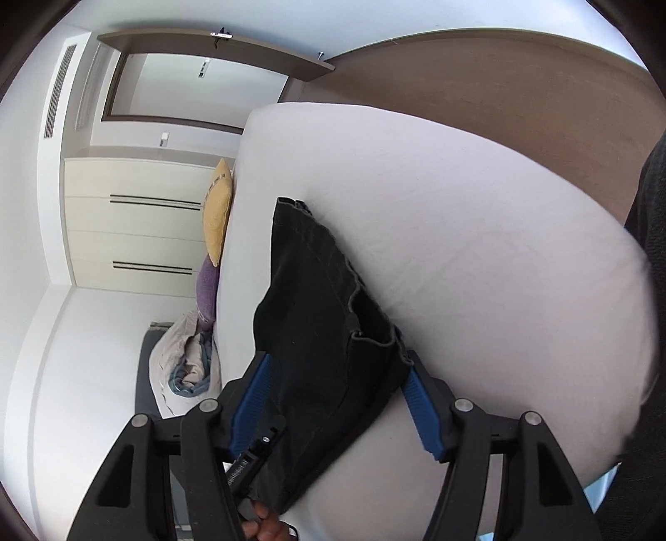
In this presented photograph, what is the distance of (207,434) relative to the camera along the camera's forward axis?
5.9cm

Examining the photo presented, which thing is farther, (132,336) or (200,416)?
(132,336)

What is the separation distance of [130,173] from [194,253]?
3.794 feet

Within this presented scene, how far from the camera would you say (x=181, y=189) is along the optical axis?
2.064 m

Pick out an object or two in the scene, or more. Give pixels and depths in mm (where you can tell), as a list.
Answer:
- purple pillow (206, 291): 1137 mm
- bundled duvet (187, 366): 1026 mm
- pants (321, 316)
- wooden headboard panel (520, 92)
- bed (499, 258)
- yellow pillow (219, 212): 934 mm

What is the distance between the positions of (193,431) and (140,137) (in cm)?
333.4

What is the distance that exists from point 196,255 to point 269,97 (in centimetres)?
219.3

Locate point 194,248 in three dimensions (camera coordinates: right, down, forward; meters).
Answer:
(-1.511, -0.451, 2.427)

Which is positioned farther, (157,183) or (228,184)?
(157,183)

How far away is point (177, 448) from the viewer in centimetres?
5.8

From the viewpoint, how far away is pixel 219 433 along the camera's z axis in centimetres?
6.3

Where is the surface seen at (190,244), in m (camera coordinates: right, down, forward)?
(-1.551, -0.488, 2.388)

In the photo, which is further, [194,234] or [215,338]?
[194,234]

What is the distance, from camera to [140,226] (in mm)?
2048

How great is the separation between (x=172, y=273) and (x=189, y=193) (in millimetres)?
918

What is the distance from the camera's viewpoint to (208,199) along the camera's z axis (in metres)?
0.954

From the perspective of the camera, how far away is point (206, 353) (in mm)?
1156

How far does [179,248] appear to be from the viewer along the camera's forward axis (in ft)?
7.722
